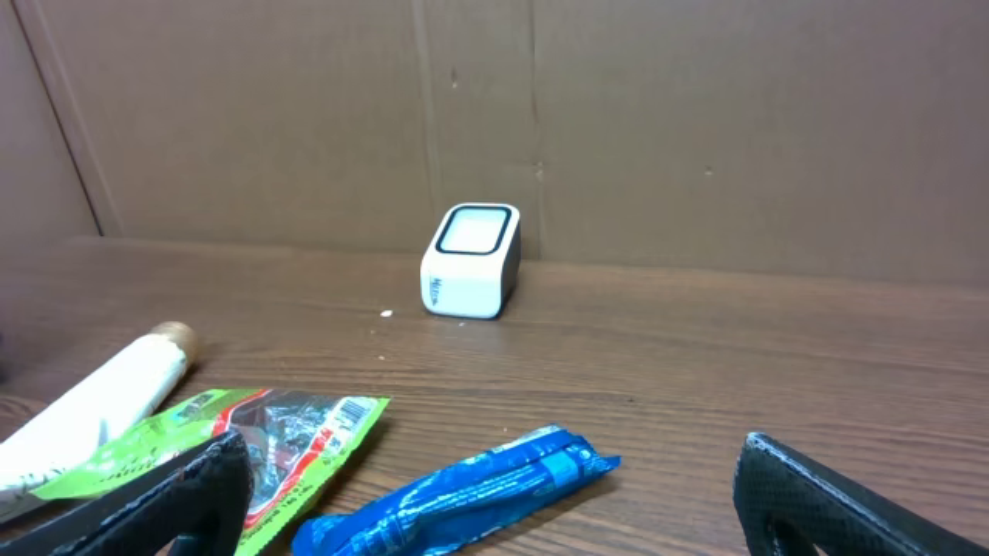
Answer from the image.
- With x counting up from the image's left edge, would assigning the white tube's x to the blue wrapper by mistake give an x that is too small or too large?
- too small
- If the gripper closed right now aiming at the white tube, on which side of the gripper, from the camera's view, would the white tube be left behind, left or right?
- left
